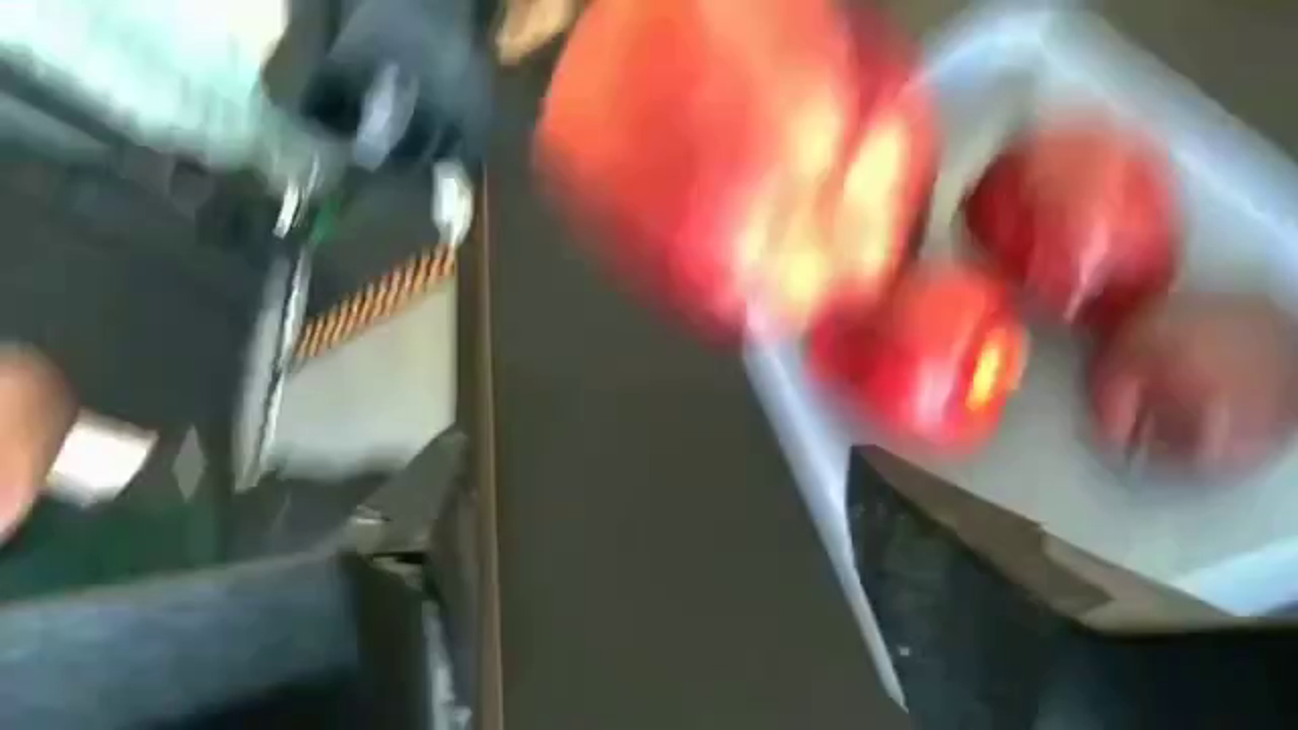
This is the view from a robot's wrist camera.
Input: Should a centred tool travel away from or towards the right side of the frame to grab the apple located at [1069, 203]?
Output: Towards.
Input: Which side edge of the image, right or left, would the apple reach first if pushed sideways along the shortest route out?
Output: Right.
